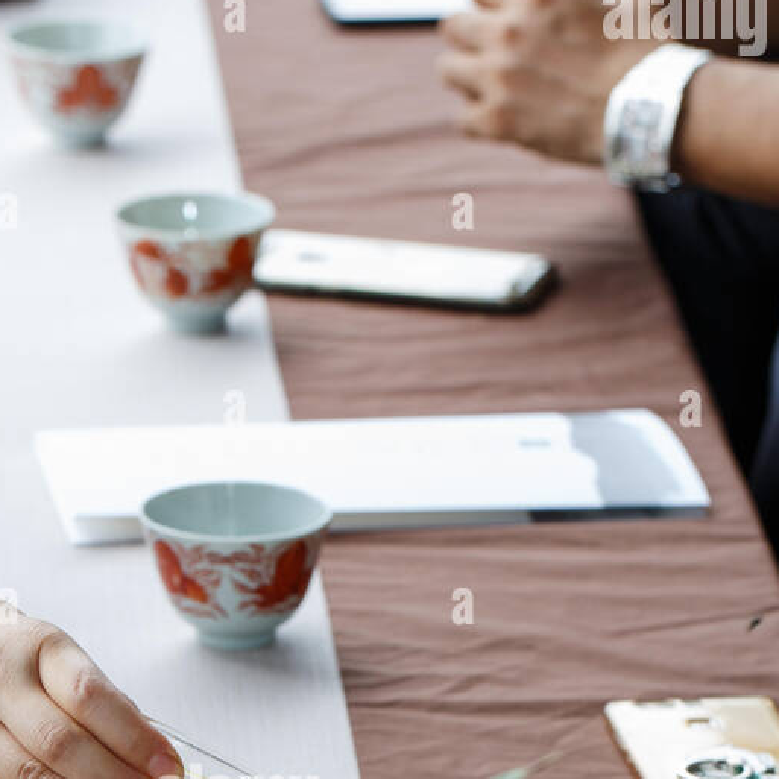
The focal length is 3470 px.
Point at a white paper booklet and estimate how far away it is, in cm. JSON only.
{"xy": [384, 465], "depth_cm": 146.9}
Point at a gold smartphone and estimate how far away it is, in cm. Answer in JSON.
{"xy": [726, 773], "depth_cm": 125.3}
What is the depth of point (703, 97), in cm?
166.9
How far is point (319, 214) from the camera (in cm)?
173.4
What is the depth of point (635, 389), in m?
1.558
